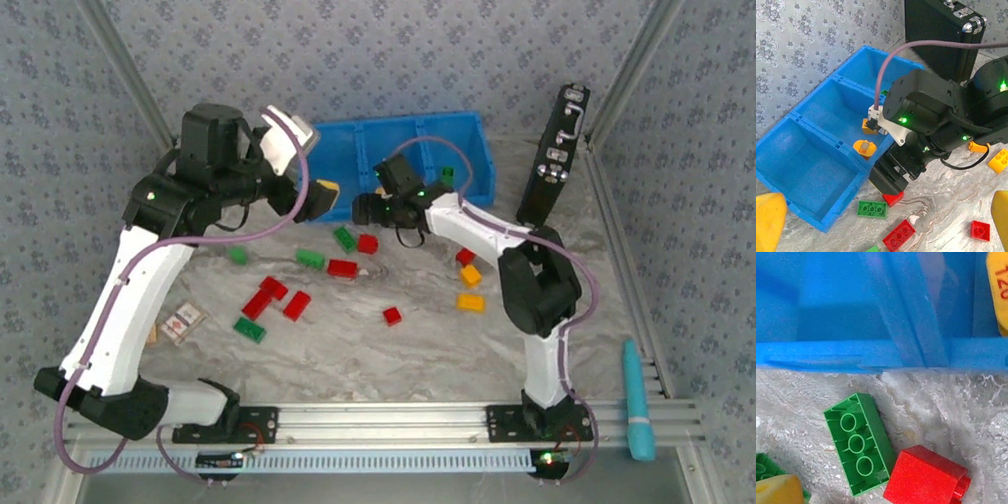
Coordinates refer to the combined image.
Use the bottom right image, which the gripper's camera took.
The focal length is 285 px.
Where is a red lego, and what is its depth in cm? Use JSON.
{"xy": [926, 486], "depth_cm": 16.4}
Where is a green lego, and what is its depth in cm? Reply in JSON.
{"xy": [858, 442], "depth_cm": 20.1}
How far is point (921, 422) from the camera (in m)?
0.20
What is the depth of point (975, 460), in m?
0.19
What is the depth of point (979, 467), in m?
0.18
